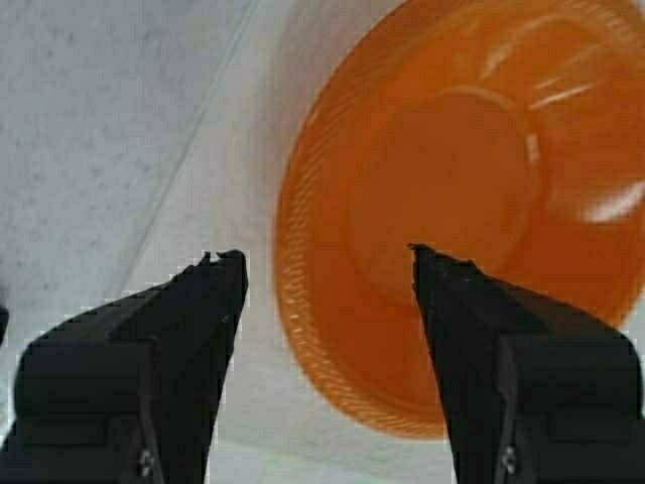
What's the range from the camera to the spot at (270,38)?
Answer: It's about 0.214 m away.
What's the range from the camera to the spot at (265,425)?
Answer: It's about 0.264 m away.
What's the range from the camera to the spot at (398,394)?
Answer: It's about 0.235 m away.
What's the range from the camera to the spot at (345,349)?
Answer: It's about 0.226 m away.
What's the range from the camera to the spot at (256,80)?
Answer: It's about 0.217 m away.
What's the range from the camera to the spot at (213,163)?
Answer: It's about 0.221 m away.
